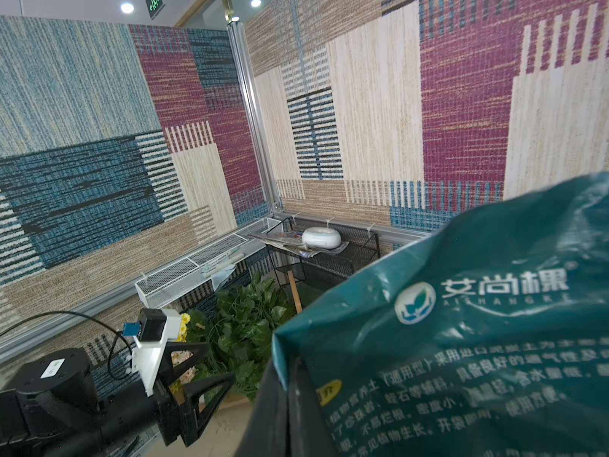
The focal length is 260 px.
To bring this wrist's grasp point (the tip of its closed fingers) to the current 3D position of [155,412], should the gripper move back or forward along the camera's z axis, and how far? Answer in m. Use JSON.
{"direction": "forward", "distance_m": 0.207}

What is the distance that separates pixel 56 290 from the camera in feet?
1.720

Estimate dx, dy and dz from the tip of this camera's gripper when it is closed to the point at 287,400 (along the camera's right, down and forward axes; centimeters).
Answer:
(0.1, -0.4, -2.2)

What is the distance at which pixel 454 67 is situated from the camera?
1.493 ft

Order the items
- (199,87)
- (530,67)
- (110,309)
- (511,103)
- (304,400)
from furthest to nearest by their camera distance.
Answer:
(199,87) → (110,309) → (511,103) → (530,67) → (304,400)

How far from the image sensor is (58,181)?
502mm

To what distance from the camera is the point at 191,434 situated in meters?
0.309

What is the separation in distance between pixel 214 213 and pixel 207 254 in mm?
121

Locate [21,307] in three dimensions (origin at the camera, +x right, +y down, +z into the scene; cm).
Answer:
(-58.5, 15.2, 48.6)

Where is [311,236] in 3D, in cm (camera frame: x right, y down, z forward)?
(1.4, 2.0, 67.6)

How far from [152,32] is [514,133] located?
787 millimetres

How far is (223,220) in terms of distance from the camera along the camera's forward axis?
0.811m

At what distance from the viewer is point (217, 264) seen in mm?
723

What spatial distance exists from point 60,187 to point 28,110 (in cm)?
14.3

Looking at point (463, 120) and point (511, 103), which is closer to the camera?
point (511, 103)

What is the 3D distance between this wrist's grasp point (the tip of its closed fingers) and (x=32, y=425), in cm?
31.3

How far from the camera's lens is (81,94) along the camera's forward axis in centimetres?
51.0

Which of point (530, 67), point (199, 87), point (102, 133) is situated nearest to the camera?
point (530, 67)

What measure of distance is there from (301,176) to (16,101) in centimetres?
65.0

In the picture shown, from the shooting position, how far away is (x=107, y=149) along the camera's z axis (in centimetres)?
55.9

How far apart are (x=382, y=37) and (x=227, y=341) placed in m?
0.686

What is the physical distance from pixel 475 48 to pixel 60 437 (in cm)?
72.0

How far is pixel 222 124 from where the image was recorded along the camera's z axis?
760 millimetres

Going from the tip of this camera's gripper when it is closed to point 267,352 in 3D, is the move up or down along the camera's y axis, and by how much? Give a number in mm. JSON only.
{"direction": "down", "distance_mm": 229}

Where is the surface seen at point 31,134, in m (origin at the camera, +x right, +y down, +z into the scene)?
(-0.538, -0.172, 0.463)

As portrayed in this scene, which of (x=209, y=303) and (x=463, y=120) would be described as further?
(x=209, y=303)

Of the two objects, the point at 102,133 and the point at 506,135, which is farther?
the point at 102,133
